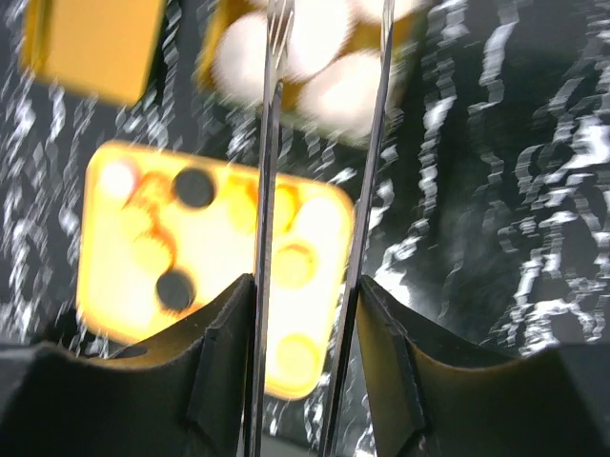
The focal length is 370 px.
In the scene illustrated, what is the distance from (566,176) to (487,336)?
6.07 inches

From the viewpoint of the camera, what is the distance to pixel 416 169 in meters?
0.339

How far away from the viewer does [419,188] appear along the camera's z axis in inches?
13.40

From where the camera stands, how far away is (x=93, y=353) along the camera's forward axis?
0.470 m

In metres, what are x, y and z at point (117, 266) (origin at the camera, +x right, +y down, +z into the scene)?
(-0.226, 0.040, 0.439)

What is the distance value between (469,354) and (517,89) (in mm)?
315

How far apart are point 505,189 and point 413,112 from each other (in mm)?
105

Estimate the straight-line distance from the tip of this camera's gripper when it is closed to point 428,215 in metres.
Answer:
0.224

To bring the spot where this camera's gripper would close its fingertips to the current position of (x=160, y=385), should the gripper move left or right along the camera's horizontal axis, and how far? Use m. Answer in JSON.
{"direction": "left", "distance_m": 0.020}

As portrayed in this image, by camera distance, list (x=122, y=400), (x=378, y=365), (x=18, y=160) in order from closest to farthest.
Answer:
1. (x=122, y=400)
2. (x=378, y=365)
3. (x=18, y=160)

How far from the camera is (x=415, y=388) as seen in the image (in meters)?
0.067

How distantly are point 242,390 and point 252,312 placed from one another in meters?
0.026

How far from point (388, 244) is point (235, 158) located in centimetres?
17.7

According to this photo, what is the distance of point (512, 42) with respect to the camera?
0.307 metres

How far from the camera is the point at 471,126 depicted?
32.3 centimetres

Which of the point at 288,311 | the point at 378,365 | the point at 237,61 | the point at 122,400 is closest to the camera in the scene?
the point at 122,400

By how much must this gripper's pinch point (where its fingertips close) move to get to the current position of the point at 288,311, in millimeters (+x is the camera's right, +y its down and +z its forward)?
(-19, 63, 237)

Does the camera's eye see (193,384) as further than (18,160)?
No

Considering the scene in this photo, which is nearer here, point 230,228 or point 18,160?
point 230,228

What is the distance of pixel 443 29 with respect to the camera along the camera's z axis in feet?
1.048

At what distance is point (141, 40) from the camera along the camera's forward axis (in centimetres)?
39.6

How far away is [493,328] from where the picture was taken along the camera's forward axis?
337mm

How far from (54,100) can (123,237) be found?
0.610 feet

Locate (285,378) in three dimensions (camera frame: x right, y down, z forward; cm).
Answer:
(-2.5, 15.4, 39.4)

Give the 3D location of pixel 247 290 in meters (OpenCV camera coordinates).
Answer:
(-0.020, 0.019, 0.124)

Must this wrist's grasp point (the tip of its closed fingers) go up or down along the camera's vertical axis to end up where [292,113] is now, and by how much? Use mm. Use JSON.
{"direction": "up", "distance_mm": 123}
